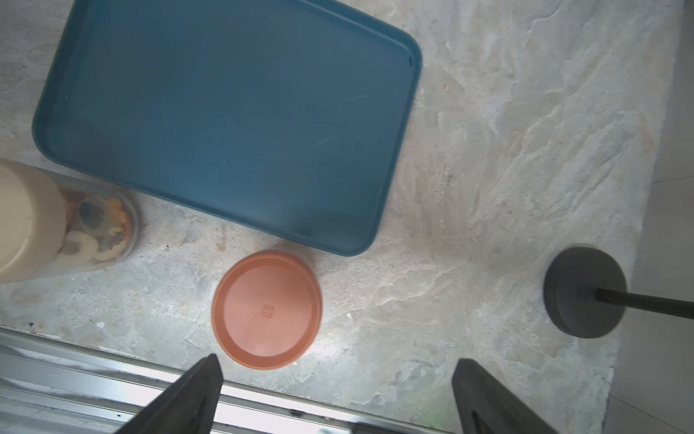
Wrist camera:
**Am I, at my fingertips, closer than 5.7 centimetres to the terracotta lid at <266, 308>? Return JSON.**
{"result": false}

